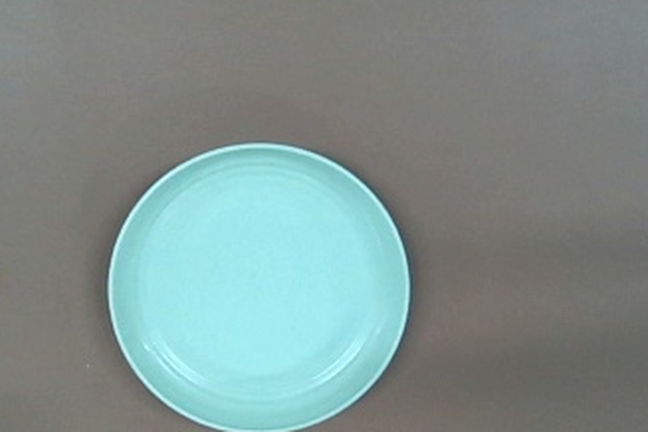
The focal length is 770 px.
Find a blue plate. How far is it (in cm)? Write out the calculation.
Location: (260, 288)
Opposite edges: (109, 288), (409, 288)
Span in the image = 409 - 109 = 300 px
Real span ≈ 19.8 cm
Distance from the camera = focal length * real span / span in the image = 770 * 19.8 / 300 = 50.8 cm
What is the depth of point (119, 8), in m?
0.48
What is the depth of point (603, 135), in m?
0.51
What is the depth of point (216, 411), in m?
0.54
